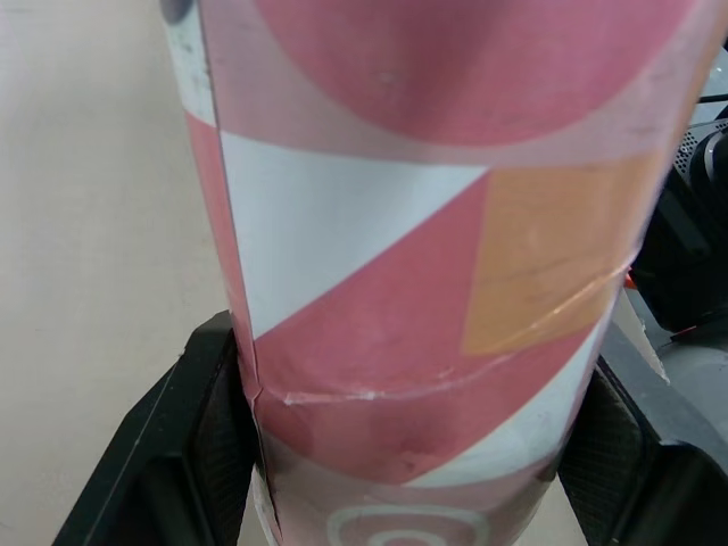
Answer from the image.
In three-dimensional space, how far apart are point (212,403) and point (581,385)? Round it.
5cm

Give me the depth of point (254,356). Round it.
6cm

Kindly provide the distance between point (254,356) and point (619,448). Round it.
5cm

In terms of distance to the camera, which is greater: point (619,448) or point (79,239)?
Point (79,239)

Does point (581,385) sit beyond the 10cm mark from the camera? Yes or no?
No

